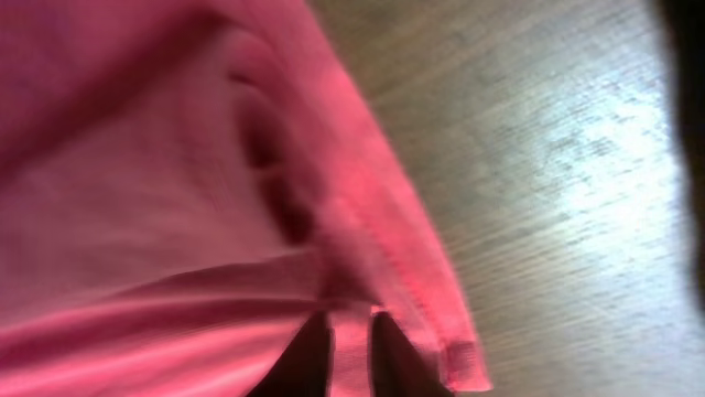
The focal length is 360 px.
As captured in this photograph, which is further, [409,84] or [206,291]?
[206,291]

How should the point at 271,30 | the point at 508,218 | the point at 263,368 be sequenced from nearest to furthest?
the point at 271,30, the point at 508,218, the point at 263,368

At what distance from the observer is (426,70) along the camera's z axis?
70 mm

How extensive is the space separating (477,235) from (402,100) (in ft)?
0.130

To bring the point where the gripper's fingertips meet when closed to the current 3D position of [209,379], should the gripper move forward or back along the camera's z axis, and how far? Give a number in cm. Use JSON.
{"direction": "forward", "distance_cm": 2.4}

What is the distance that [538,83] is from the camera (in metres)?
0.070

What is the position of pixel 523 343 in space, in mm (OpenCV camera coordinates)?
(54, 45, 109)

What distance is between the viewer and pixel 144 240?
0.287 feet

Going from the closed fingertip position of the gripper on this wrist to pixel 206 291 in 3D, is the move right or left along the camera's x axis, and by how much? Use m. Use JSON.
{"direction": "left", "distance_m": 0.038}

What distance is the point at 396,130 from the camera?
76 millimetres

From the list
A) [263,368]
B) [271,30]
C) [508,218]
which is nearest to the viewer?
[271,30]

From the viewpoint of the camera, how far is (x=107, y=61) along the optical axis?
0.068 metres

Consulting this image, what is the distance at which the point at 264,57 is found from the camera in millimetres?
68

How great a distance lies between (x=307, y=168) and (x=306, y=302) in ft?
0.133

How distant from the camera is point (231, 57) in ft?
0.221

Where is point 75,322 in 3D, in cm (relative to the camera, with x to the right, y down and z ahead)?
(-7.8, 3.6, 10.1)

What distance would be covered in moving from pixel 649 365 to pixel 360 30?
134 millimetres

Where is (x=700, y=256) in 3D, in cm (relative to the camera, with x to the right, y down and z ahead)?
(8.9, 1.5, 9.0)

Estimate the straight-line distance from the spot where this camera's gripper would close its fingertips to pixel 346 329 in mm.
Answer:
10

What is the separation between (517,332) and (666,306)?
0.133ft

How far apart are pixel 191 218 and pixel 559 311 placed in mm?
103

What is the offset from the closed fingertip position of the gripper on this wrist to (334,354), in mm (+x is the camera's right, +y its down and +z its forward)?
(-4, 13, 15)

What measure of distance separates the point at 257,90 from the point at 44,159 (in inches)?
2.02

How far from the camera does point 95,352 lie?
0.108 m

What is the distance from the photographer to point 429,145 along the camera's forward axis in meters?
0.078

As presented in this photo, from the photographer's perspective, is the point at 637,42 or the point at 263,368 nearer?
the point at 637,42

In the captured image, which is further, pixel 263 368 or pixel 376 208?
pixel 263 368
